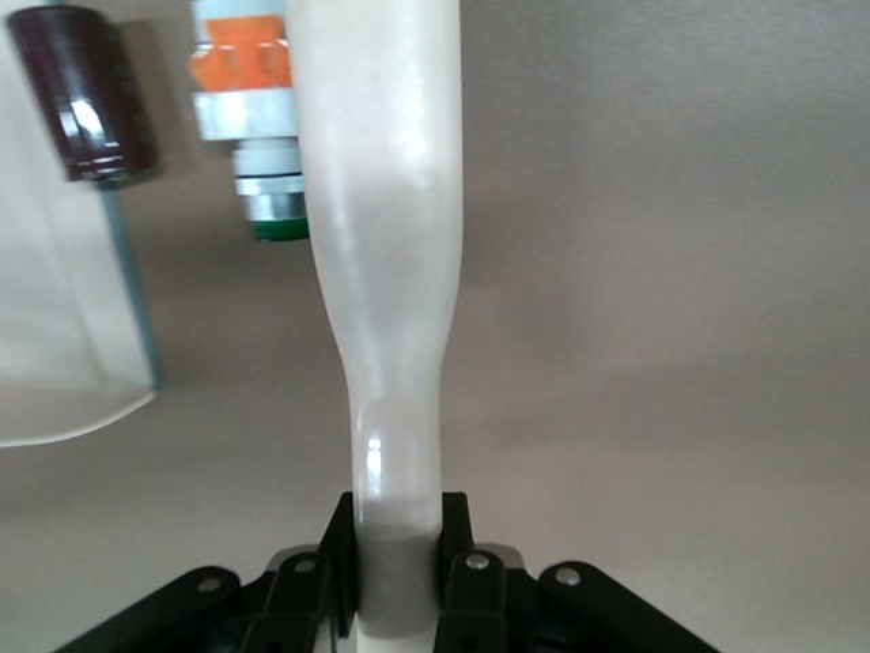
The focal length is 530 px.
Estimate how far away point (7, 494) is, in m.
0.260
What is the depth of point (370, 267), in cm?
11.9
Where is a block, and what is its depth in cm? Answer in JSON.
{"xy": [83, 94], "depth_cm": 16.3}
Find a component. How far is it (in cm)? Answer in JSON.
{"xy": [245, 97], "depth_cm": 14.1}
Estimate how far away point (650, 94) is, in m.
0.168
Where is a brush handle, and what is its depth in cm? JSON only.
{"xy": [386, 272], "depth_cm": 12.0}
